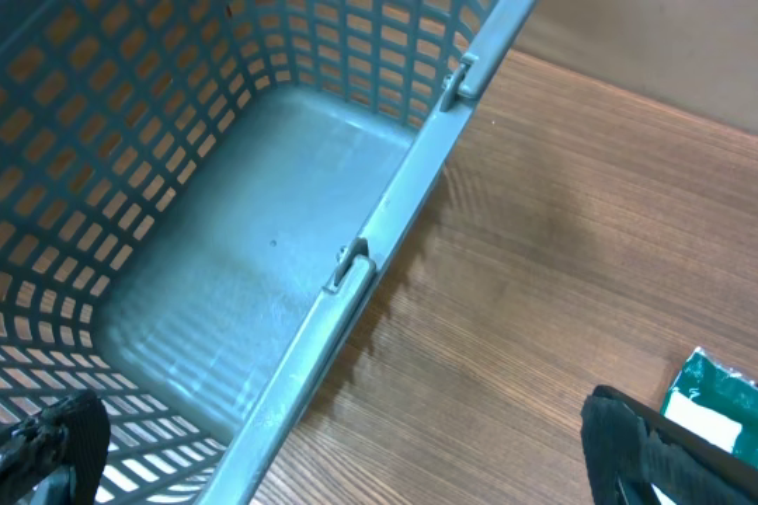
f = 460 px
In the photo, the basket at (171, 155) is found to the left of the gripper.
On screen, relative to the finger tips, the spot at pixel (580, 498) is lower.
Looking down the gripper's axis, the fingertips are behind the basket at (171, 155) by 15 inches.
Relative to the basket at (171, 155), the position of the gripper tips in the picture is lower.
